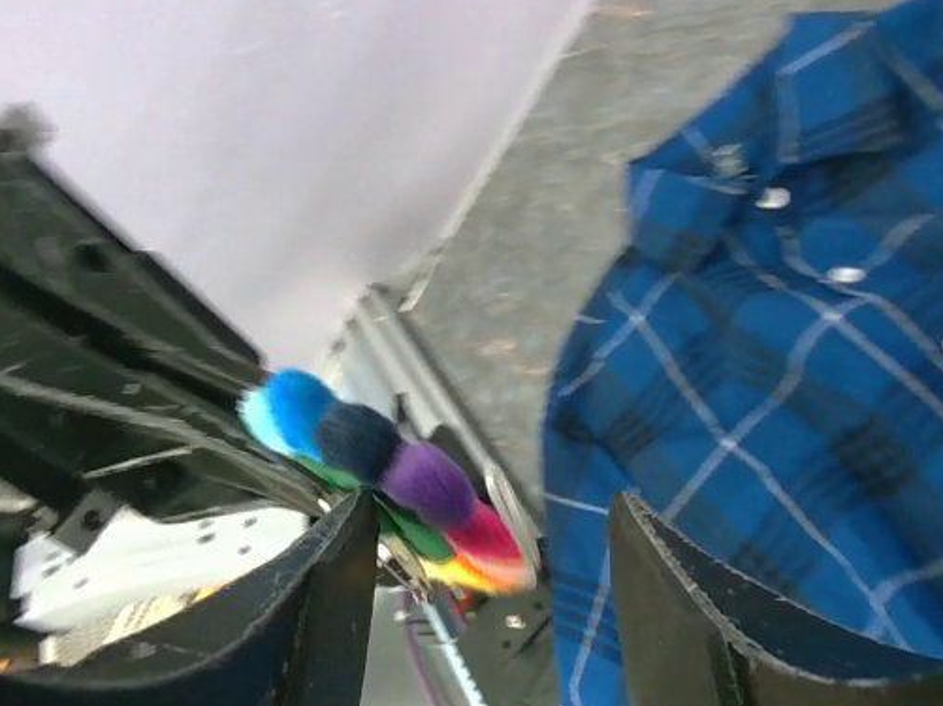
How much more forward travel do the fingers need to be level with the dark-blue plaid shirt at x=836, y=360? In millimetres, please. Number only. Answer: 175
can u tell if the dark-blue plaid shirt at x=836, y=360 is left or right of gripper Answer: right
